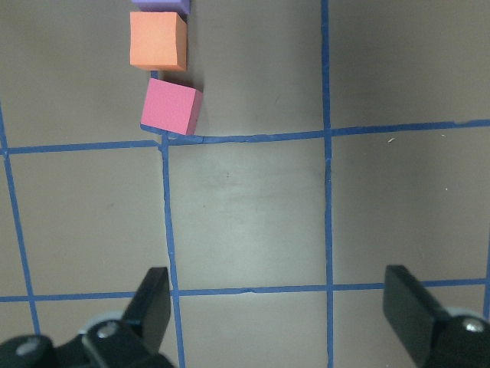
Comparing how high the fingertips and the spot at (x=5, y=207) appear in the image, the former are lower.
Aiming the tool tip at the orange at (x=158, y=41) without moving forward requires 13.1 cm to the left and 15.0 cm up.
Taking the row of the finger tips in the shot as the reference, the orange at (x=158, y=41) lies above it.
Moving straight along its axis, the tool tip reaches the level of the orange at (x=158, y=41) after 31.1 cm.
